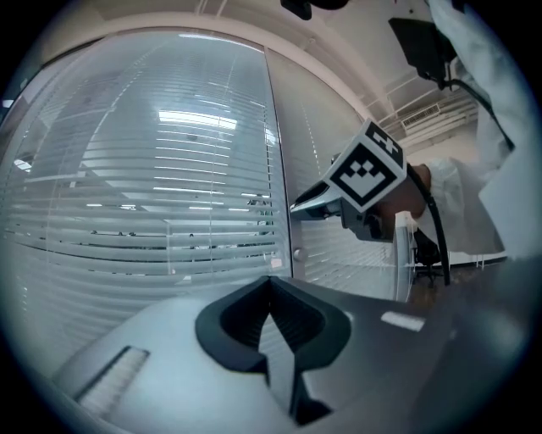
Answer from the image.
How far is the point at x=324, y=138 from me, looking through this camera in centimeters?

42.2

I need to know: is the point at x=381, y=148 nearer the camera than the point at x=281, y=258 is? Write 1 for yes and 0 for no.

1

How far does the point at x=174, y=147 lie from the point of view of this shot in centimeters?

17.9

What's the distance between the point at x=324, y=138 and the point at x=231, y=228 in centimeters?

47.0

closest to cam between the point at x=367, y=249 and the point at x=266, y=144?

point at x=266, y=144

